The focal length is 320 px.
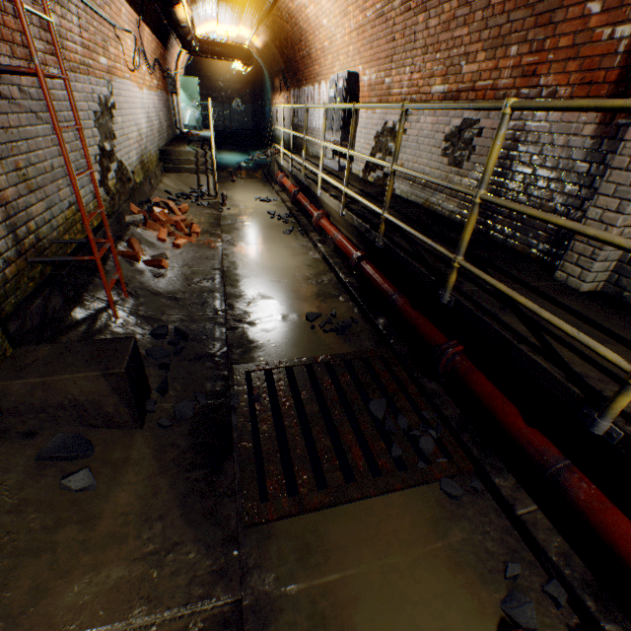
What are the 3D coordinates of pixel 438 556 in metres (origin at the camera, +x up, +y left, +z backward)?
(-1.38, -0.70, -1.81)

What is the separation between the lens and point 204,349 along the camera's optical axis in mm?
2982

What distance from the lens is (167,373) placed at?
264 centimetres

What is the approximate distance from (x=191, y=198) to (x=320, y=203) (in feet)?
11.2

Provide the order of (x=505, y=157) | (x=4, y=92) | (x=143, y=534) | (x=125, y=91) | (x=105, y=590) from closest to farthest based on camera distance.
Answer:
(x=105, y=590) → (x=143, y=534) → (x=4, y=92) → (x=505, y=157) → (x=125, y=91)

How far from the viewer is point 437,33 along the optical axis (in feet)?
13.9

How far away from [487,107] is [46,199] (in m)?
3.62

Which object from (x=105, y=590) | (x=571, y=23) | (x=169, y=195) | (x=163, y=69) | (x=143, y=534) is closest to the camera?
(x=105, y=590)

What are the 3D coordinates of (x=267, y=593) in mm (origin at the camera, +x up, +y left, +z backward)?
(-1421, 245, -1615)

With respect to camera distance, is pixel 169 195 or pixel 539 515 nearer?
pixel 539 515

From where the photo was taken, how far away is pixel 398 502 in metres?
2.05

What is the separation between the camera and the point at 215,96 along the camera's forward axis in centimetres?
2017

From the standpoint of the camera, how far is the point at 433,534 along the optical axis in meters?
1.90

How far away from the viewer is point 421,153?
492 centimetres

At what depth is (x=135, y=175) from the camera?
5906mm

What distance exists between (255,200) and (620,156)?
7.63 meters

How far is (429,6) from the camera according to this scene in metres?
4.22

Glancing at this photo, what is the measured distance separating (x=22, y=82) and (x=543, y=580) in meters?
5.07

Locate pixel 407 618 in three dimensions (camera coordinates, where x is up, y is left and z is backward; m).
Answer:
(-1.51, -0.46, -1.57)

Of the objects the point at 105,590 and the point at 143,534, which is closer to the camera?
the point at 105,590

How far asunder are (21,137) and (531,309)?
12.9 ft

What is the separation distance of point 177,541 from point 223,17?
1515 cm

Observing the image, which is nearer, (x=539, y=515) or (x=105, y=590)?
(x=105, y=590)
